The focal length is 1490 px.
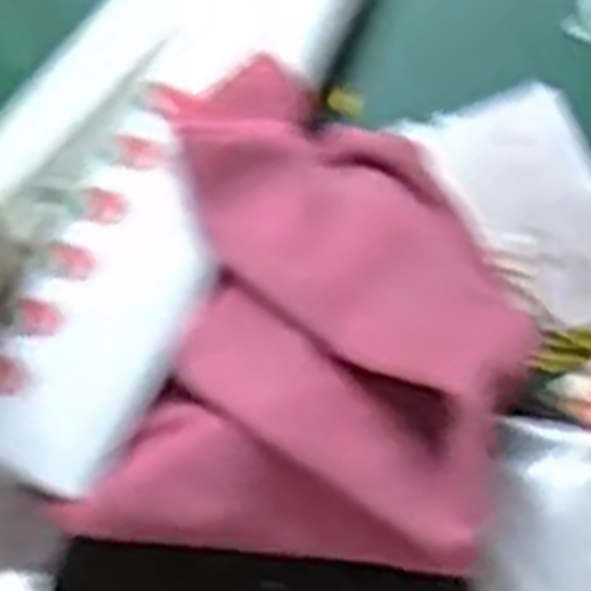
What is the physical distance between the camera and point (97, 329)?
50.2cm

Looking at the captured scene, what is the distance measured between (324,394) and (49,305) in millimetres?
103

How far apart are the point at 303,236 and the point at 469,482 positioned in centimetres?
10.1

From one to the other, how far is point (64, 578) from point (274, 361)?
4.00 inches

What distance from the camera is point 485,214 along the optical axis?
0.525 meters

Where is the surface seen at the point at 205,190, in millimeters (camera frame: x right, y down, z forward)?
(-30, -36, 507)

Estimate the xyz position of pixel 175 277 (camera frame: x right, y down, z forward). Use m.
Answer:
(-0.040, -0.006, 0.502)

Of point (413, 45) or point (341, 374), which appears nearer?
point (341, 374)

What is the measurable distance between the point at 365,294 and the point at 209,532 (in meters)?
0.091

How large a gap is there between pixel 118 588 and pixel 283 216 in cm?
13.5

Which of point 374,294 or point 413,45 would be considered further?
point 413,45

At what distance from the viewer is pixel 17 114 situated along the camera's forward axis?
556 mm

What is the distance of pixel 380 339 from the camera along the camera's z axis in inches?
18.62

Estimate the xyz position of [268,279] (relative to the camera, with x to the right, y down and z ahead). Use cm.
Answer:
(-0.9, -0.5, 49.3)

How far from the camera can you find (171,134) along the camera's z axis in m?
0.513

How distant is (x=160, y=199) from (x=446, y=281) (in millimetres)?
103

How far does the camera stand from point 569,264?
519 mm

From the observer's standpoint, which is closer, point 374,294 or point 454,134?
point 374,294

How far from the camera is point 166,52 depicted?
53.3 cm

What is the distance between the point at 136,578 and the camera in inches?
19.40

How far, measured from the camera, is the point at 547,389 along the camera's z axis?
51.9cm
